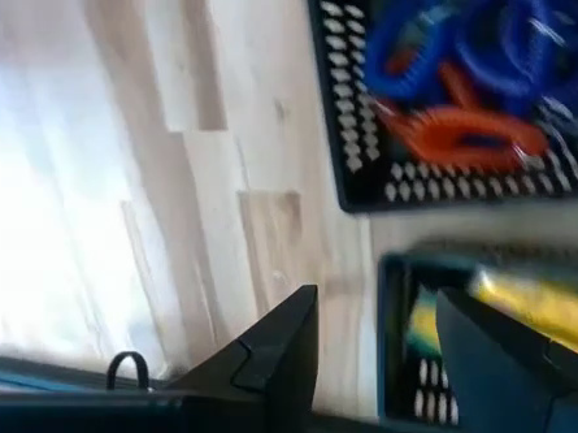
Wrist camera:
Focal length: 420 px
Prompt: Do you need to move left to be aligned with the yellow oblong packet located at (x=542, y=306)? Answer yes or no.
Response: No

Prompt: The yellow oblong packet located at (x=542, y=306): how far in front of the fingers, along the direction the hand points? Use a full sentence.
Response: Counting only the direction the gripper points, the yellow oblong packet located at (x=542, y=306) is ahead of the jaw tips by 9.5 centimeters.

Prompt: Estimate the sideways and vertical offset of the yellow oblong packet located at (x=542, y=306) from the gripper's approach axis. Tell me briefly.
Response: Go 9.5 centimeters right and 5.1 centimeters down.

